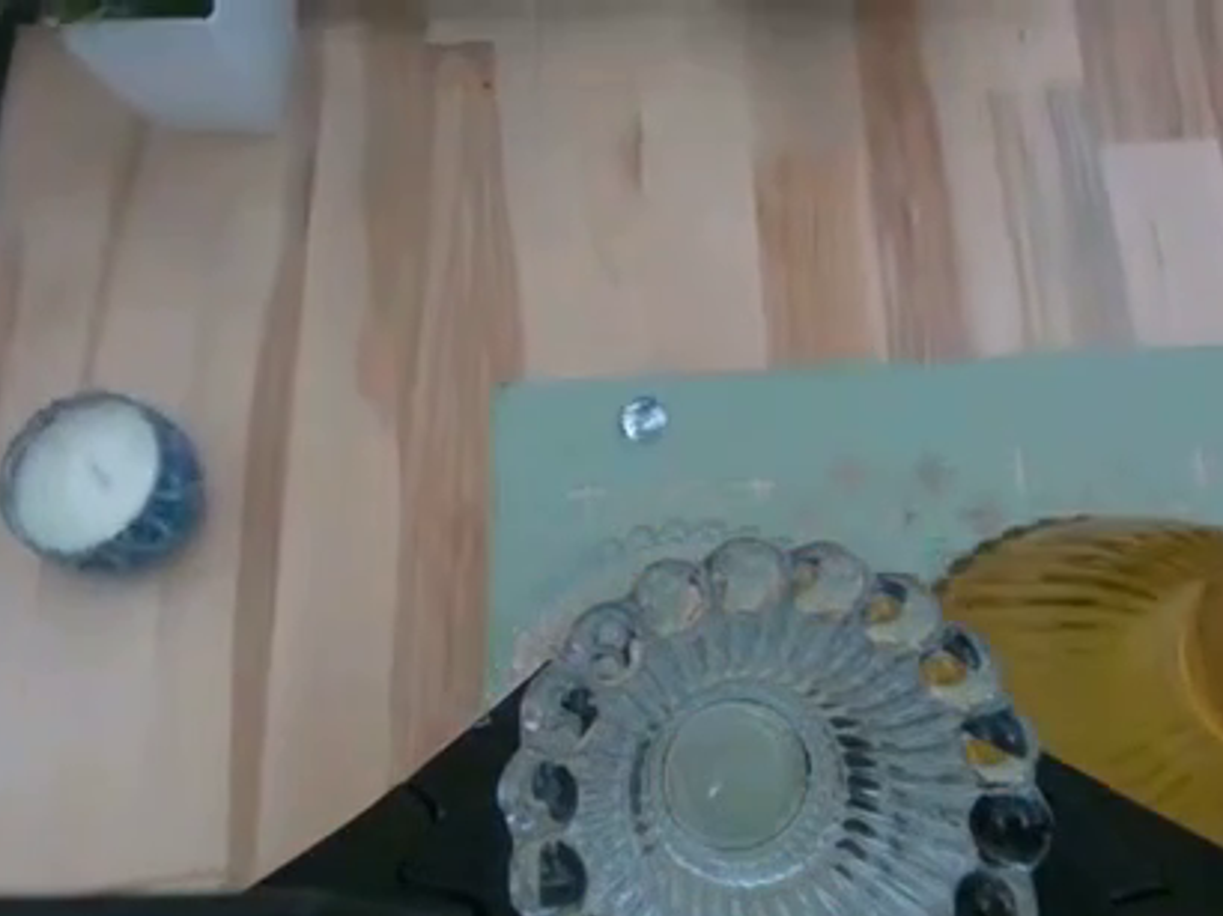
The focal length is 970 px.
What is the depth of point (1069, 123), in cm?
37.2
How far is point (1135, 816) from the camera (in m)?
0.070
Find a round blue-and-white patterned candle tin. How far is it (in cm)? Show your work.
Position in the image: (99, 481)
Edges: (6, 450), (199, 514)
Span in the image = sqrt((199 - 6)^2 + (514 - 450)^2) = 203 px
True span ≈ 6.9 cm
Depth = focal length * true span / span in the image = 970 * 6.9 / 203 = 33.0 cm
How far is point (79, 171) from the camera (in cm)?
40.9
